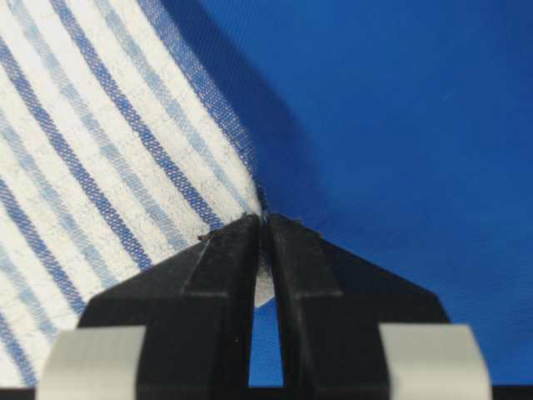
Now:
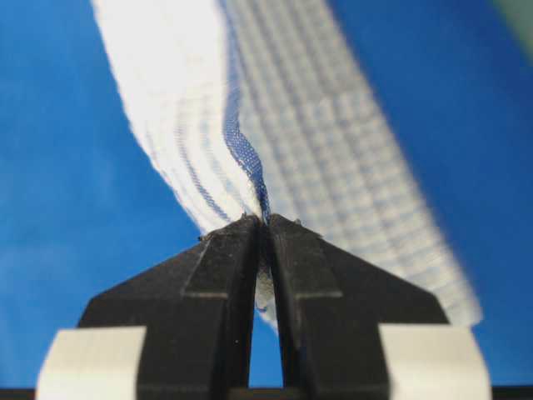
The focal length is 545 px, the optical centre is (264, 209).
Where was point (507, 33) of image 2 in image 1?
out of view
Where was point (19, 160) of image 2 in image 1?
out of view
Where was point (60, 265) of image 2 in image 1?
out of view
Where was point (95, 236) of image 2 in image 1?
out of view
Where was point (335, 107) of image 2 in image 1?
out of view
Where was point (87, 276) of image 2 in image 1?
out of view
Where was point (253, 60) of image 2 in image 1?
out of view
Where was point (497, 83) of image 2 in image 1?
out of view
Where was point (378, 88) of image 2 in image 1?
out of view
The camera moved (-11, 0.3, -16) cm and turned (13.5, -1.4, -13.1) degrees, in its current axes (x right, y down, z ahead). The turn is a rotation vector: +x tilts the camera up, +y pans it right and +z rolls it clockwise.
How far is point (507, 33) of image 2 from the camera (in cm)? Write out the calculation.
In image 1: out of view, so can't triangulate
Estimated depth ≈ 41.7 cm
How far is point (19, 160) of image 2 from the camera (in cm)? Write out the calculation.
In image 1: out of view, so can't triangulate
Estimated depth ≈ 36.5 cm
